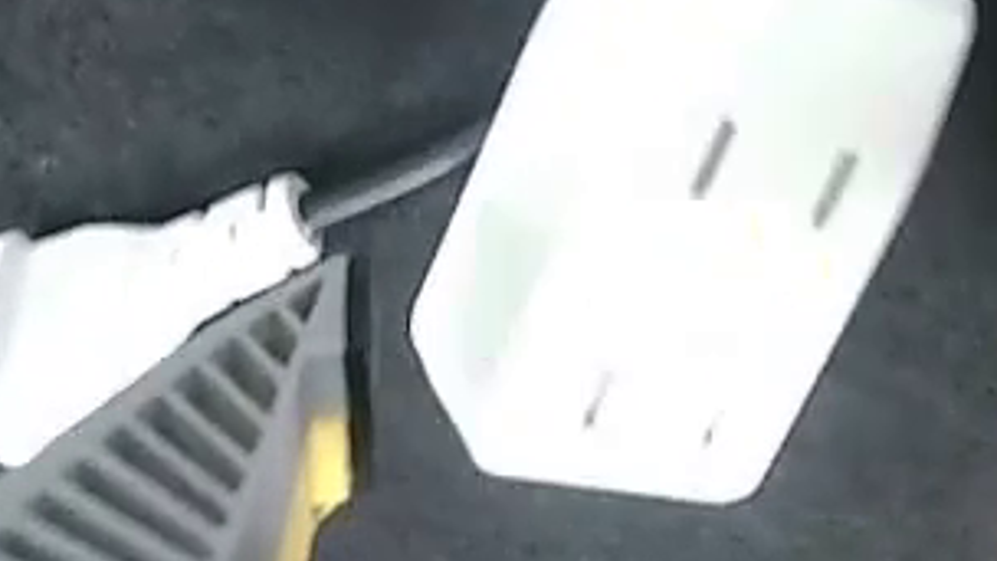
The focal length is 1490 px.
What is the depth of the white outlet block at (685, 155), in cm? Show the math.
True size ≈ 3.2 cm
Edges: (513, 75), (884, 248)
Size in pixels = sqrt((884 - 513)^2 + (248 - 75)^2) = 409 px
Distance = focal length * true size / size in pixels = 1490 * 3.2 / 409 = 11.7 cm
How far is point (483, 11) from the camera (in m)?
0.14
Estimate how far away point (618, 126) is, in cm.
11.3
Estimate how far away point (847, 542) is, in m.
0.15
